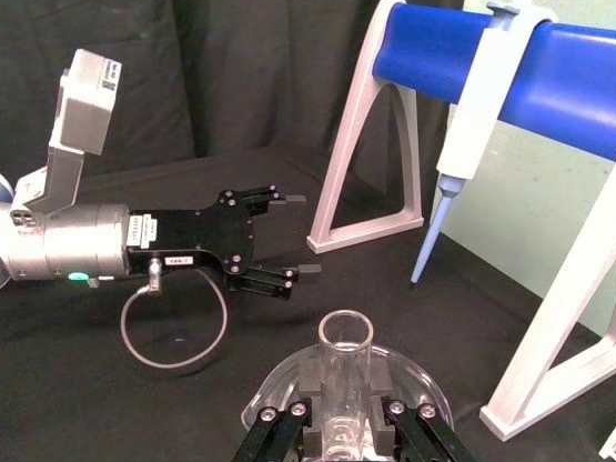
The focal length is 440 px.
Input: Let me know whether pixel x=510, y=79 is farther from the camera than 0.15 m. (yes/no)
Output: yes
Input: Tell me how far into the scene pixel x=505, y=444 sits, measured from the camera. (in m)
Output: 0.321 m
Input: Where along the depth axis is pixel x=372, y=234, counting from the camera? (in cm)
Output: 55.8 cm
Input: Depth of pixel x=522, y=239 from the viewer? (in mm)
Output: 809 mm
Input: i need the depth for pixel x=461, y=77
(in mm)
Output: 351 mm
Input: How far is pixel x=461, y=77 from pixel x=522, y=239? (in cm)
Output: 55.2 cm
